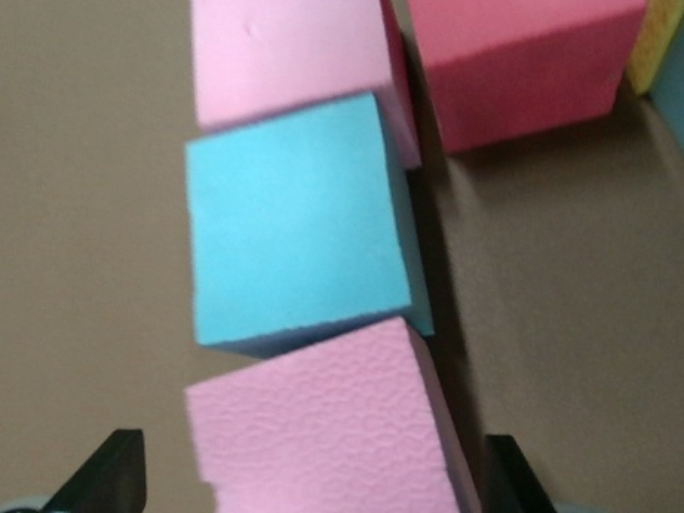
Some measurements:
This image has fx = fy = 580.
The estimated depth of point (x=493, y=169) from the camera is twenty centimetres.
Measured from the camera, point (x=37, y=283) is twenty-four centimetres away.
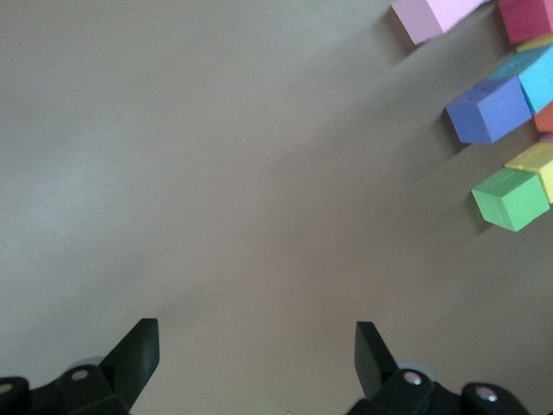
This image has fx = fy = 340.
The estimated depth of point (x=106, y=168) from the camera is forty-one centimetres.
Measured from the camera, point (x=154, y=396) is fifty centimetres away.
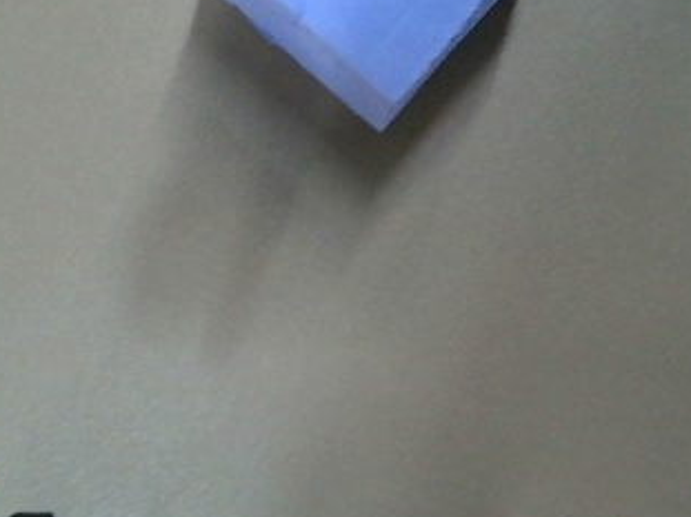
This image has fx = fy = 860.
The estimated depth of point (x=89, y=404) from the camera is twenty-three centimetres.
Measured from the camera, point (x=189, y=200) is twenty-three centimetres away.
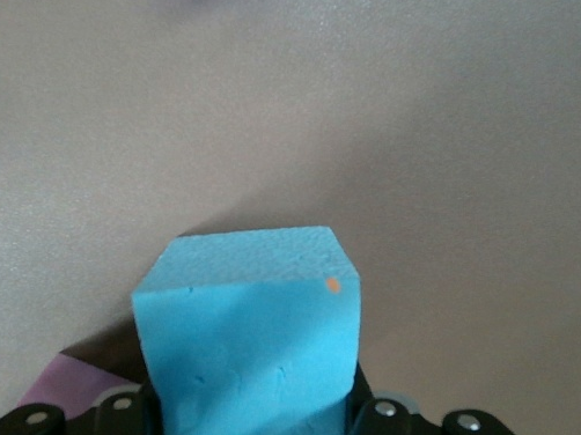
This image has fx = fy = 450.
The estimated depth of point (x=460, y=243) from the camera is eighteen centimetres.
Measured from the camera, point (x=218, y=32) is sixteen centimetres away.
